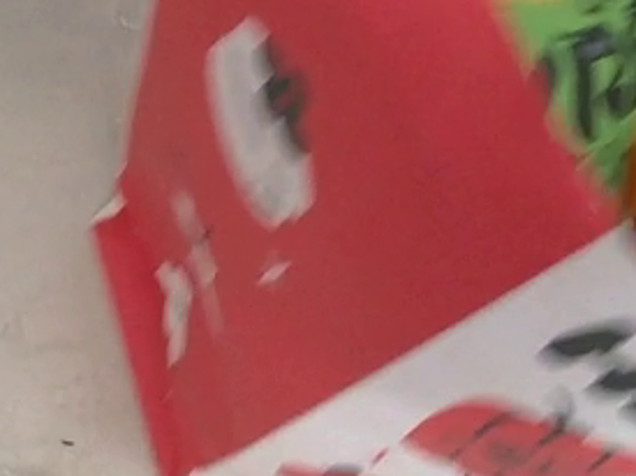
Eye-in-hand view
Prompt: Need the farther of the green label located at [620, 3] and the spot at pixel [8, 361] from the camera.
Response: It's the spot at pixel [8, 361].

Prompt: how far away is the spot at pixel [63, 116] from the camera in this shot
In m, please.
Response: Somewhere near 0.368 m.

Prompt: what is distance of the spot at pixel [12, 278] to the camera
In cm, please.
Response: I'd estimate 34.4 cm.

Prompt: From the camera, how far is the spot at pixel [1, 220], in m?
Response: Somewhere near 0.349 m.

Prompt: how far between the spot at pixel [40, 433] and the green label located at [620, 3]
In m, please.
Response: Estimated: 0.246 m.

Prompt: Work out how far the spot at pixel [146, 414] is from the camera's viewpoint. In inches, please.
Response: Estimated at 13.4 in.

